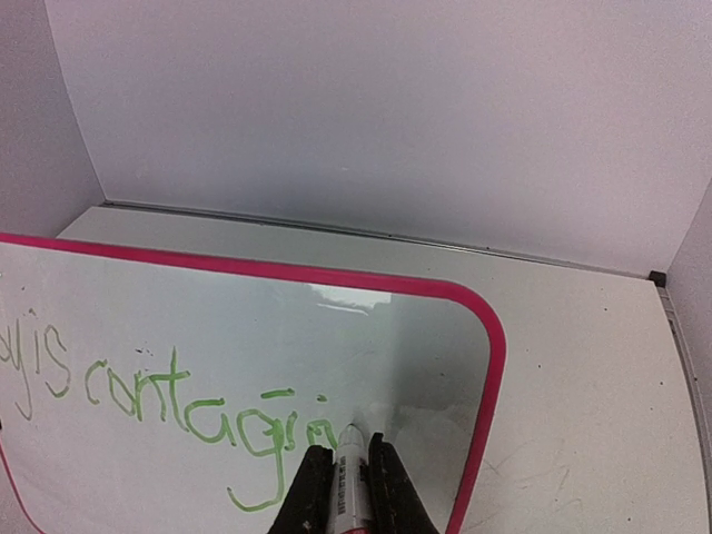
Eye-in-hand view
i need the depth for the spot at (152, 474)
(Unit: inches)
6.5 inches
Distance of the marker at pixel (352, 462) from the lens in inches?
3.3 inches
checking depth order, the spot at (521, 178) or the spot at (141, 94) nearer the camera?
the spot at (521, 178)
